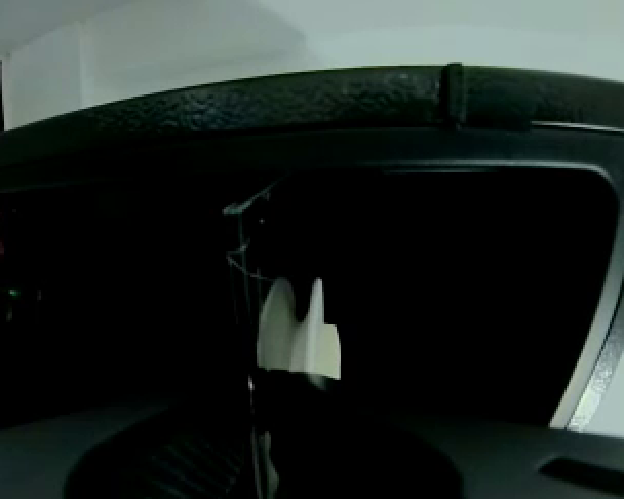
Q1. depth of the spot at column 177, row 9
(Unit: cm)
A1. 43.1

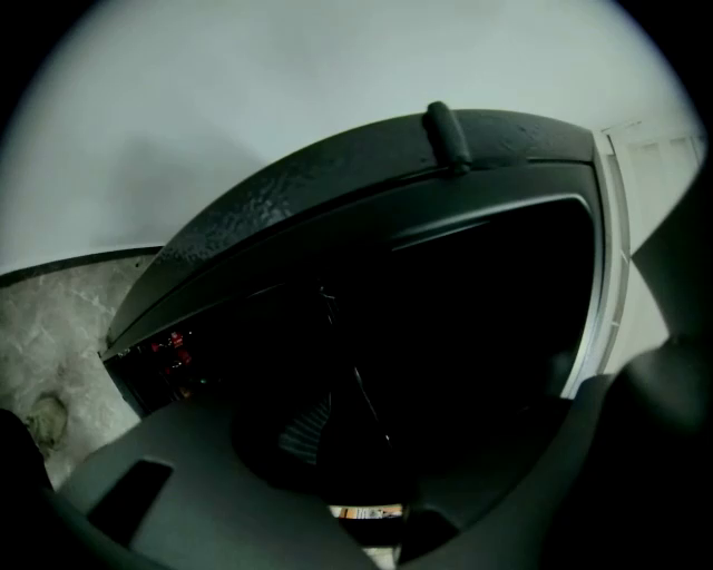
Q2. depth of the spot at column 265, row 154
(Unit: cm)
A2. 36.6

